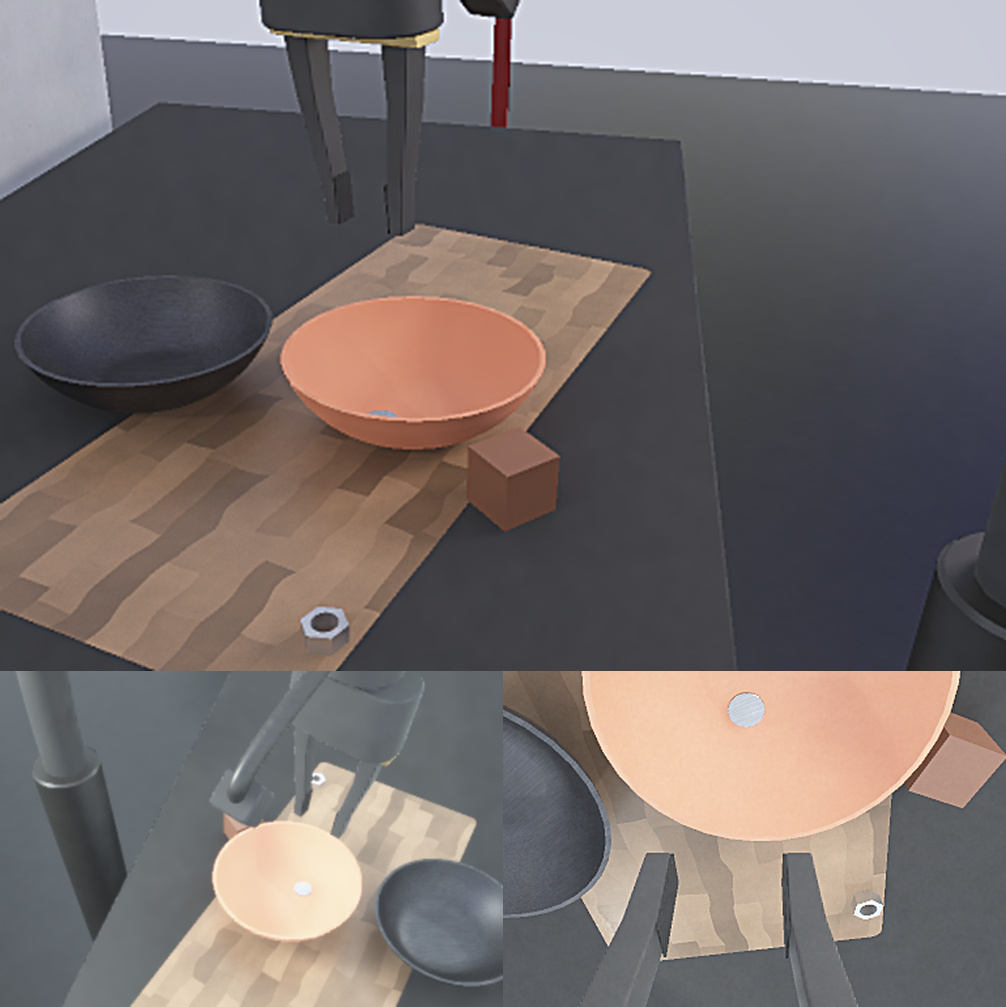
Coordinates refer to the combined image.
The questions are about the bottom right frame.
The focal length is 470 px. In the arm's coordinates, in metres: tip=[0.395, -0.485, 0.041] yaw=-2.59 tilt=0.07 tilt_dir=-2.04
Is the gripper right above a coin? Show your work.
Coin: pixel (746, 709)
Spot straight below the gripper: (726, 698)
Error right in the picture ≈ 0.010 m
Error up in the picture ≈ -0.006 m
Picture right, in the arm's axes = (cos(yaw), sin(yaw)) = (cos(-2.59), sin(-2.59)) = (-0.852, -0.524)
Picture up, in the arm's axes = (-sin(yaw), cos(yaw)) = (0.524, -0.852)
Move = error right × picture right + error up × picture up = 0.010 × (-0.852, -0.524) + (-0.006) × (0.524, -0.852) = (-0.012, 0.000) m
Target = tip + move = (0.395, -0.485) + (-0.012, 0.000) = (0.383, -0.485) m
Length of the move = √((-0.012)² + 0.000²) = 0.012 m
Lined up (within 0.02 m)? 0.012 < 0.02, so yes
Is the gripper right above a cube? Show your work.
Cube: pixel (956, 763)
Spot straight below the gripper: (726, 698)
Error right in the picture ≈ 0.114 m
Error up in the picture ≈ -0.027 m
Picture right, in the arm's axes = (cos(yaw), sin(yaw)) = (cos(-2.59), sin(-2.59)) = (-0.852, -0.524)
Picture up, in the arm's axes = (-sin(yaw), cos(yaw)) = (0.524, -0.852)
Move = error right × picture right + error up × picture up = 0.114 × (-0.852, -0.524) + (-0.027) × (0.524, -0.852) = (-0.111, -0.037) m
Target = tip + move = (0.395, -0.485) + (-0.111, -0.037) = (0.284, -0.522) m
Length of the move = √((-0.111)² + (-0.037)²) = 0.117 m
Lined up (within 0.02 m)? 0.117 ≥ 0.02, so no
